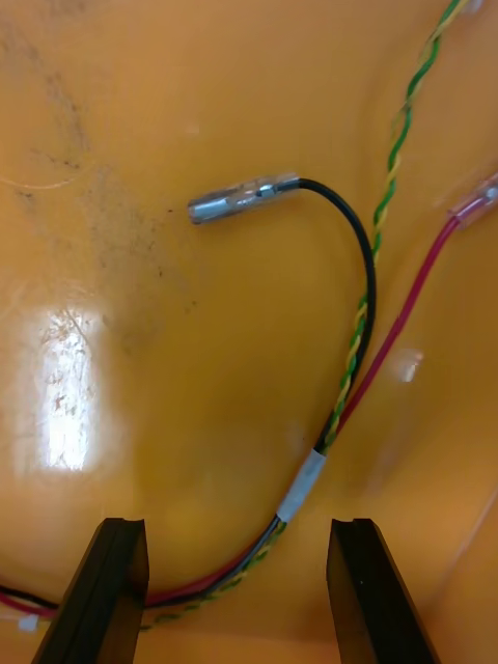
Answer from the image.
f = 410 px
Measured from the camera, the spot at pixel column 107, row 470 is 109 millimetres away.
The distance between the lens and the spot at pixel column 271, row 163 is 81 millimetres.
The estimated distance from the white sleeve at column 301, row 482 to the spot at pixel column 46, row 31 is 113 millimetres.
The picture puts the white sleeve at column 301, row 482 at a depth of 109 millimetres.
